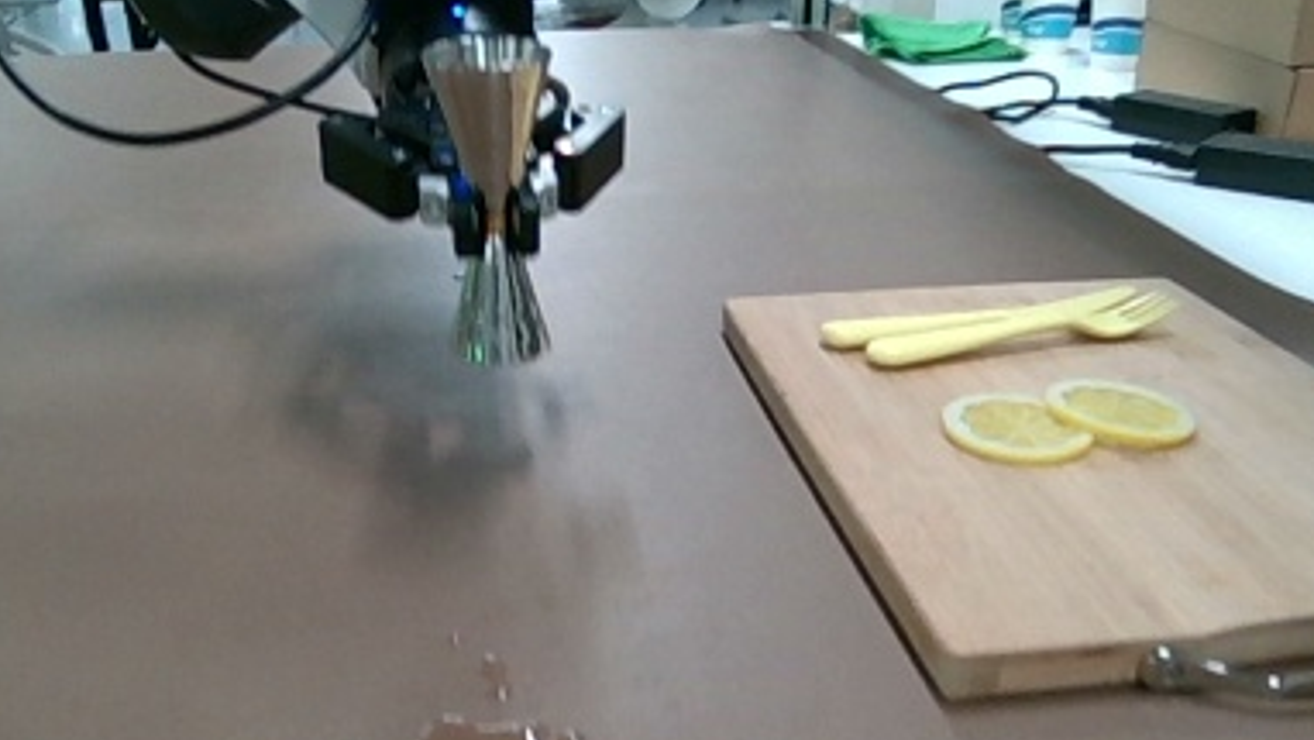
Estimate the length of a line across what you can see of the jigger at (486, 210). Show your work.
Physical size ≈ 12.1 cm
Opposite edges: (486, 36), (486, 363)
Apparent size = 363 - 36 = 327 px
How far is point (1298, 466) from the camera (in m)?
0.49
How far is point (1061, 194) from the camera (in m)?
0.91
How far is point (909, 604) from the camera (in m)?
0.42
